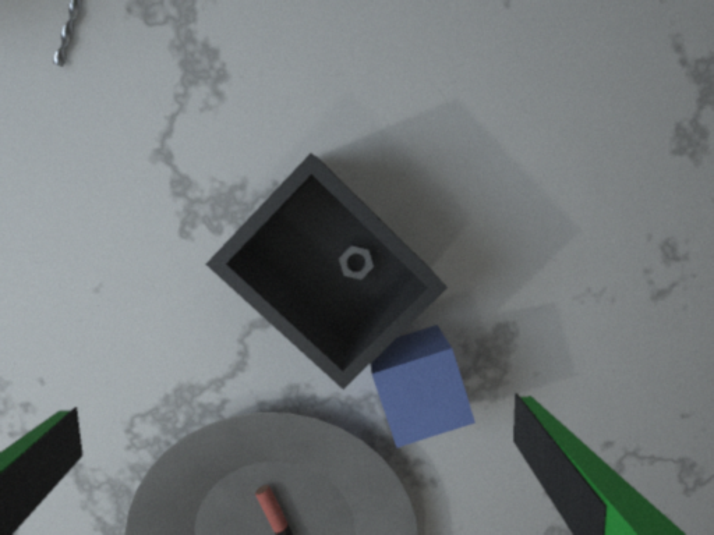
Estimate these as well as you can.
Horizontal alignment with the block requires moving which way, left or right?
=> right
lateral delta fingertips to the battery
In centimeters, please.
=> left 4cm
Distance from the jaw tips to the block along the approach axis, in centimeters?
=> 18cm
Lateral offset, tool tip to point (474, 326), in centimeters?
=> right 10cm
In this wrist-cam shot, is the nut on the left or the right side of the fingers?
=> right
